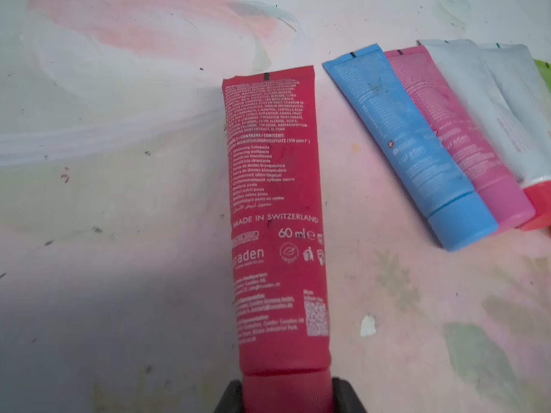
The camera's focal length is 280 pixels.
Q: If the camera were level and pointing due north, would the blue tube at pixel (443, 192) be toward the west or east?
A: east
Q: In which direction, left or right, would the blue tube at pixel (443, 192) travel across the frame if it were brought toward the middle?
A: left
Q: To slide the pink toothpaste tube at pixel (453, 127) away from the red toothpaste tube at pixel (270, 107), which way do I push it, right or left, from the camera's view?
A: right
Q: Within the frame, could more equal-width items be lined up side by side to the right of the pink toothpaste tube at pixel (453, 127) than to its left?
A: no
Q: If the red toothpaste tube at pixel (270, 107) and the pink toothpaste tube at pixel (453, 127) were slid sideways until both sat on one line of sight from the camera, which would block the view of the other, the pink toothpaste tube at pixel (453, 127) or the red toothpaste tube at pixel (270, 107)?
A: the red toothpaste tube
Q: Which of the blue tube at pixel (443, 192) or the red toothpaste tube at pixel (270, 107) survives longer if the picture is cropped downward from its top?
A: the blue tube
